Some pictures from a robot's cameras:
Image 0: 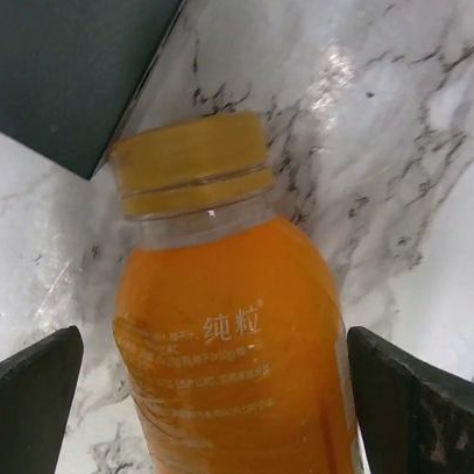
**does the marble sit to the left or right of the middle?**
right

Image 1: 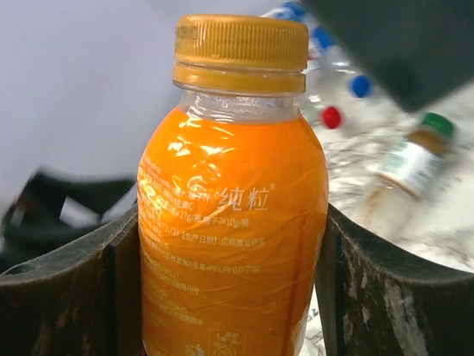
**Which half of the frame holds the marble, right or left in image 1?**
right

